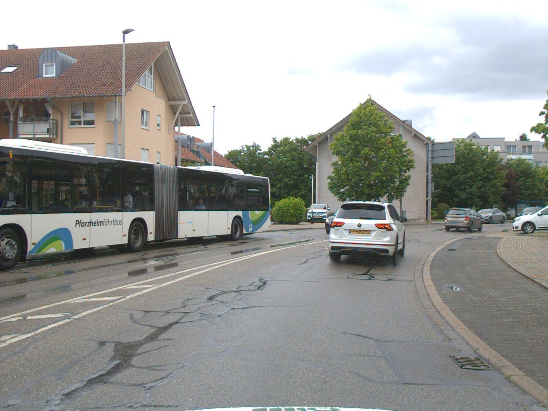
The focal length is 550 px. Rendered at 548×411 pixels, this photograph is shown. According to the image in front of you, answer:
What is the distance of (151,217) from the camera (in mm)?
18071

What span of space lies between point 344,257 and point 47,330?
8904 millimetres

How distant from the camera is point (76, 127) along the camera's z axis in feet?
123

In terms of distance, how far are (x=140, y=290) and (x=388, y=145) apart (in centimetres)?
4149

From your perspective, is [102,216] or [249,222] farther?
[249,222]

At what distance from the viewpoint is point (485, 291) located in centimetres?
1032

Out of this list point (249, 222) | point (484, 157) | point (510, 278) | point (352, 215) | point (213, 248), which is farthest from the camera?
point (484, 157)

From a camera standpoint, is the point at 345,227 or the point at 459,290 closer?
the point at 459,290

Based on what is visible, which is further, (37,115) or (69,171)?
(37,115)

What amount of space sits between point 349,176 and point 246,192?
23.9 m

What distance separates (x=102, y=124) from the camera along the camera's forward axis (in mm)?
37133

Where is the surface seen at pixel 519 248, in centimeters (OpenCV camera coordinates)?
(861, 142, 1952)

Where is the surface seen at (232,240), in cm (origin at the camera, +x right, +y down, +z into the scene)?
(-174, 142, 2322)

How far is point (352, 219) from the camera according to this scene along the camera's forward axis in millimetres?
14260

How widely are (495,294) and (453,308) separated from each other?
1.79 metres

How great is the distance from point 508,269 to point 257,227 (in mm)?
13038

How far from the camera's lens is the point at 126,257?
623 inches

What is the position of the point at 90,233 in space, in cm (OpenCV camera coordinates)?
(-508, 75, 1524)

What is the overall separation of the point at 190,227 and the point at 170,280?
30.6 ft

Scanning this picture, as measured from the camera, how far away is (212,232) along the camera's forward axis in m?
21.7

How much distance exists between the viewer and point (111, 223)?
16049mm

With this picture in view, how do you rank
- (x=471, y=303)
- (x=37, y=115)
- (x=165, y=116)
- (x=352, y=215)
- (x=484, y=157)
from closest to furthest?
(x=471, y=303)
(x=352, y=215)
(x=37, y=115)
(x=165, y=116)
(x=484, y=157)

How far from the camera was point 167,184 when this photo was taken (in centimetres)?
1907
